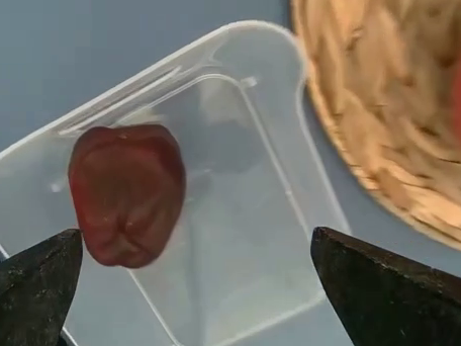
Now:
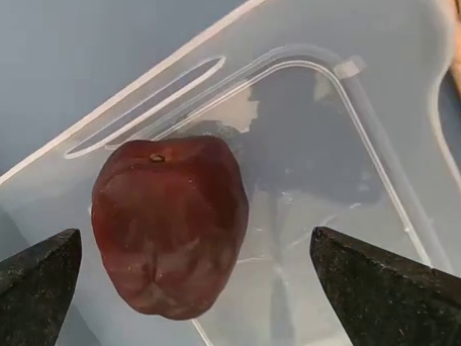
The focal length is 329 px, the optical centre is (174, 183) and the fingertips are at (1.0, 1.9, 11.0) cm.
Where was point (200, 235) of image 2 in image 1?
[160, 191]
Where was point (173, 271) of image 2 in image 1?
[140, 220]
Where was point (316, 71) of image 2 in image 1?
[229, 82]
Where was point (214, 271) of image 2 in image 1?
[168, 221]
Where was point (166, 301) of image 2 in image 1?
[130, 249]
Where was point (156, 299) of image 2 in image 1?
[121, 249]
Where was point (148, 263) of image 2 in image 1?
[120, 214]
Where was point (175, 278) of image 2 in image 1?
[141, 226]
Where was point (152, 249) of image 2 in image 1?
[124, 204]
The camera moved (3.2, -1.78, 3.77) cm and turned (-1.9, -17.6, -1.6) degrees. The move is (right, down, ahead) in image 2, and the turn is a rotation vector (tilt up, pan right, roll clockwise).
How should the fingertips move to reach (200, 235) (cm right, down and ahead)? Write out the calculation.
Same point in image 1: (160, 191)
Lens distortion: small
Without the rotation = (160, 191) rotated by (1.9, 17.6, 1.6) degrees = (263, 181)
Parallax in x = 263 − 200 = 63 px
Pixels from centre = 263 − 174 = 89 px
Depth = (focal length × move right − pixels from centre × move ahead) ÷ parallax = (329 × 3.2 − 89 × 3.77) ÷ 63 = (1052.8 − 335.53) ÷ 63 = 717.27 ÷ 63 = 11.4 cm
Right of the camera = (x − centre x) × depth ÷ focal length = (200 − 174) × 11.4 ÷ 329 = 0.9 cm
Down from the camera = (y − centre y) × depth ÷ focal length = (235 − 183) × 11.4 ÷ 329 = 1.8 cm
From the fingertips = (right, down, depth) − fingertips = (0.9, 1.8, 11.4) − (1.0, 1.9, 11.0) = (-0.1, -0.1, 0.4) cm
Is that point where the fingertips would close? yes
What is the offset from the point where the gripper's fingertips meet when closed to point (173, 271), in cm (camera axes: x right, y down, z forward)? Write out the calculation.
Same point in image 1: (140, 220)
Lens distortion: small
Without the rotation = (140, 220) rotated by (1.9, 17.6, 1.6) degrees = (241, 210)
Parallax in x = 241 − 173 = 68 px
Pixels from centre = 241 − 174 = 67 px
Depth = (focal length × move right − pixels from centre × move ahead) ÷ parallax = (329 × 3.2 − 67 × 3.77) ÷ 68 = (1052.8 − 252.59) ÷ 68 = 800.21 ÷ 68 = 11.8 cm
Right of the camera = (x − centre x) × depth ÷ focal length = (173 − 174) × 11.8 ÷ 329 = 0.0 cm
Down from the camera = (y − centre y) × depth ÷ focal length = (271 − 183) × 11.8 ÷ 329 = 3.2 cm
From the fingertips = (right, down, depth) − fingertips = (0.0, 3.2, 11.8) − (1.0, 1.9, 11.0) = (-1.0, 1.3, 0.8) cm
Is that point where the fingertips would close? maybe
